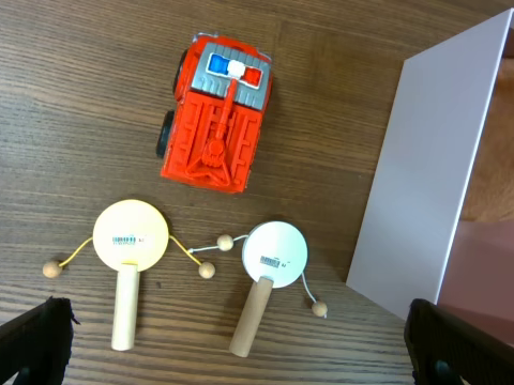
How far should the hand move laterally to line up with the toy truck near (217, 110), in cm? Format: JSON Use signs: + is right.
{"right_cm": -1.2}
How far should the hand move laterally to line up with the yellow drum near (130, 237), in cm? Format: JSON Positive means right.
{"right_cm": -7.5}
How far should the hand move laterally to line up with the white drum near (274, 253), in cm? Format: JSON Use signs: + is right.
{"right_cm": 2.5}
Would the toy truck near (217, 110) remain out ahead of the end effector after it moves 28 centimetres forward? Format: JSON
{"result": false}
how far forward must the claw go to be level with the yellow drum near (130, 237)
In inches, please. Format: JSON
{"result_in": 5.0}
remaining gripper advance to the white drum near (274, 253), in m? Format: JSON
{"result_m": 0.141}
